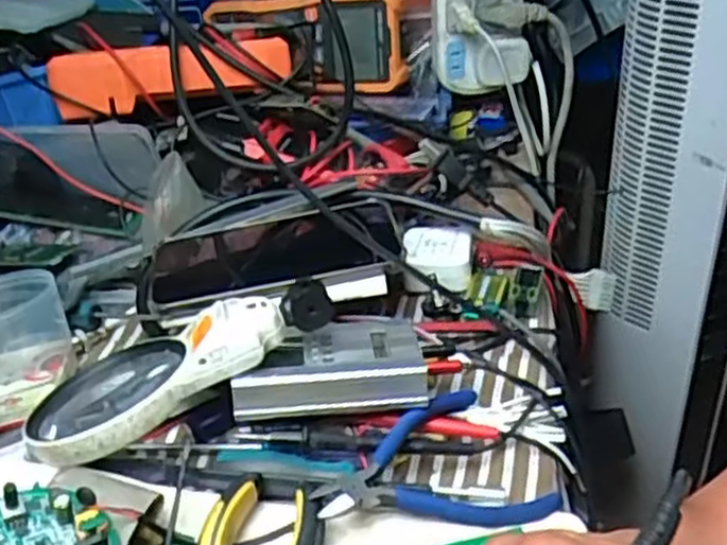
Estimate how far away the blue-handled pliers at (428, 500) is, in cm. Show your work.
Edges: (311, 496), (562, 496)
True size across the view: about 12.5 cm
Size in pixels = 562 - 311 = 251 px
Focal length: about 820 px
Depth = focal length * true size / size in pixels = 820 * 12.5 / 251 = 40.8 cm
